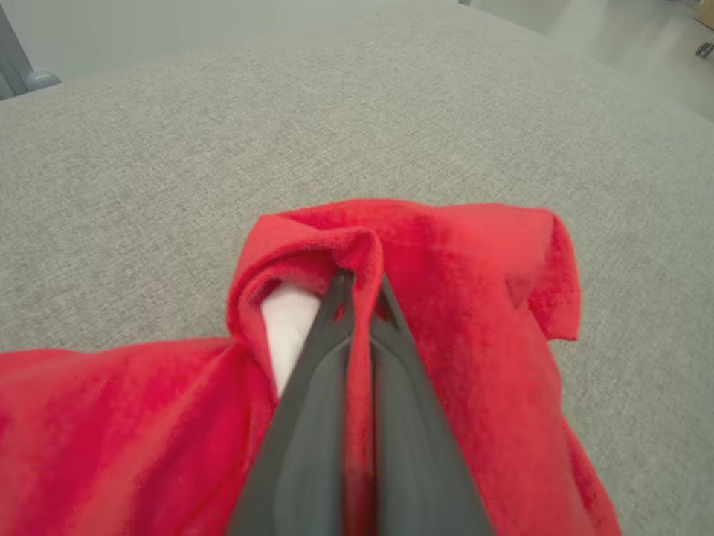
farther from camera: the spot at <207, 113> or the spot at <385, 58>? The spot at <385, 58>.
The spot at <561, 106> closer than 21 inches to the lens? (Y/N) Y.
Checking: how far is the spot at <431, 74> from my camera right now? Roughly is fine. 11 inches.
